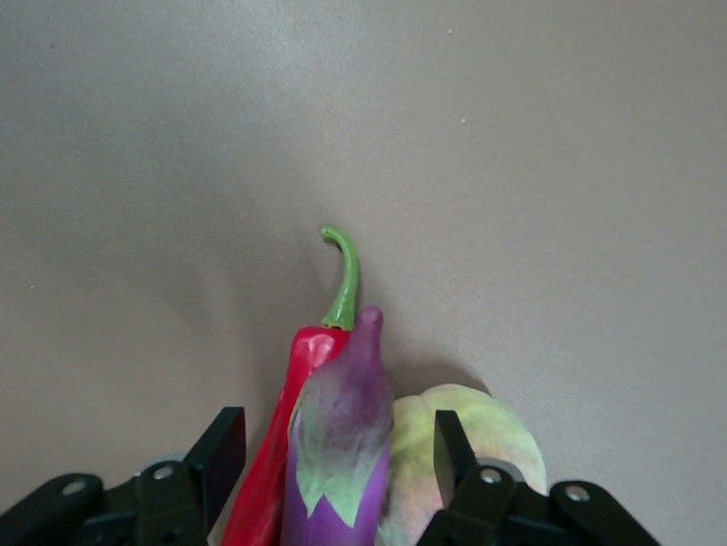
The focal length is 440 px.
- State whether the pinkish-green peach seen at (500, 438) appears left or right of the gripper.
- right
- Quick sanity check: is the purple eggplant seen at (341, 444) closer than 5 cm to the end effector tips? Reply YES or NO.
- YES
